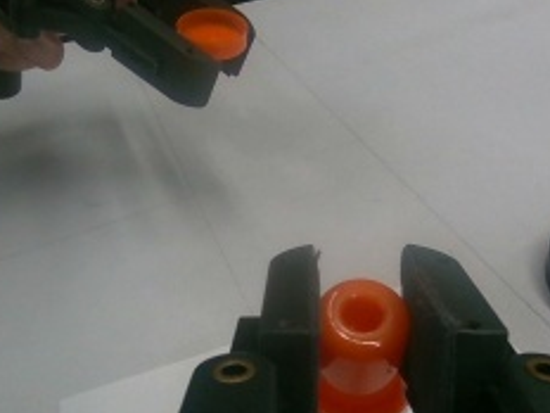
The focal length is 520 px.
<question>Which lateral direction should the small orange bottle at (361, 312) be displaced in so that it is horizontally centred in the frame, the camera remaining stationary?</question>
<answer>Left</answer>
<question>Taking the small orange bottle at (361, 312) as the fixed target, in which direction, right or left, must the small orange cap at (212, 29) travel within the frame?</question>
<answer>Right</answer>
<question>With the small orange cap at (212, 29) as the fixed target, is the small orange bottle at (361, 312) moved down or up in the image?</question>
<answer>Up</answer>
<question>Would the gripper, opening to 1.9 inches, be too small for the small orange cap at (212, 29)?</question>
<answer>No</answer>
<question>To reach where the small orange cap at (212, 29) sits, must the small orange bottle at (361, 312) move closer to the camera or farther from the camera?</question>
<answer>Farther</answer>
